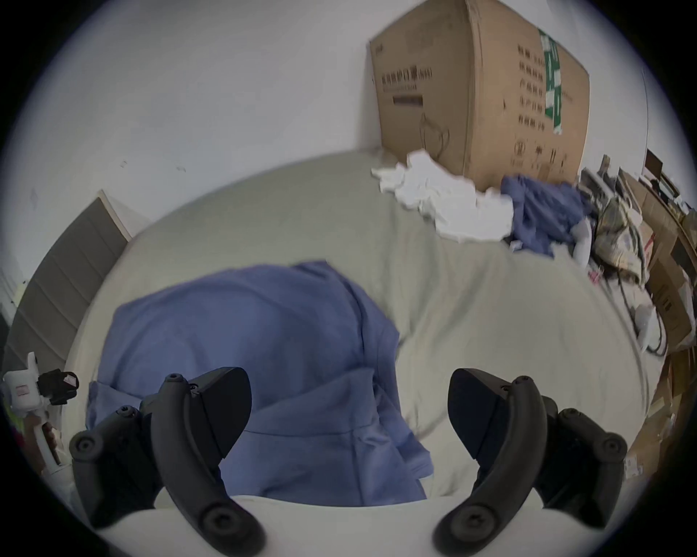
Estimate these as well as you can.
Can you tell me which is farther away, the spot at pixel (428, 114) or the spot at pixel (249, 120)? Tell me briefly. The spot at pixel (249, 120) is further away.
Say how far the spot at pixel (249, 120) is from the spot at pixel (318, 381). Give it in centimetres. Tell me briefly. ~94.8 cm
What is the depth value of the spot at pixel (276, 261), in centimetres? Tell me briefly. It's roughly 33.6 cm from the lens.
